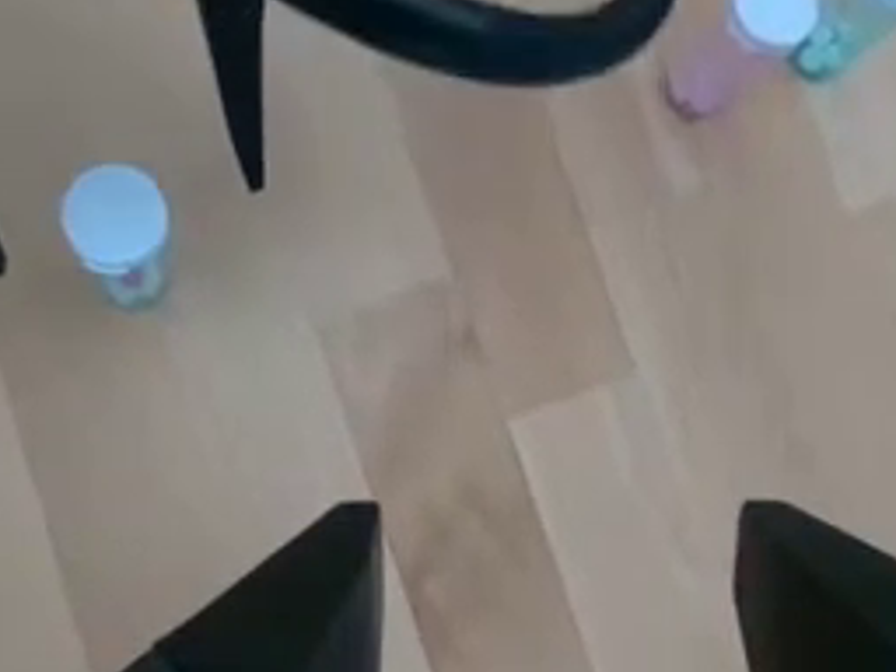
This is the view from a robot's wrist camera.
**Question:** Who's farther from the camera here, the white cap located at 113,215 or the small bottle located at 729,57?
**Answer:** The small bottle

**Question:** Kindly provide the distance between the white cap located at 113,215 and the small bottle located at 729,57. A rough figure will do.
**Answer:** 19 centimetres

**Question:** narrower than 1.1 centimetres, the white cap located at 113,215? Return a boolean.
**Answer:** False

